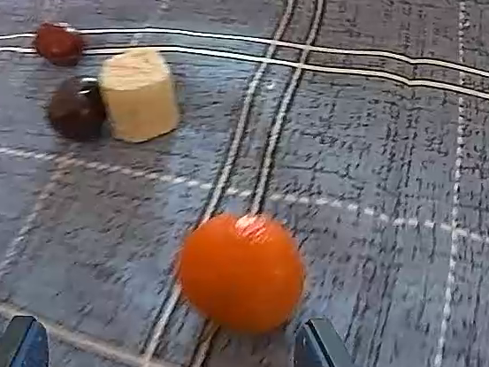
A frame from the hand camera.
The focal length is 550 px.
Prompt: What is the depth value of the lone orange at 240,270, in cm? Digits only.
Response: 14.3

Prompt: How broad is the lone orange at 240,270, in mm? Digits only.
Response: 37

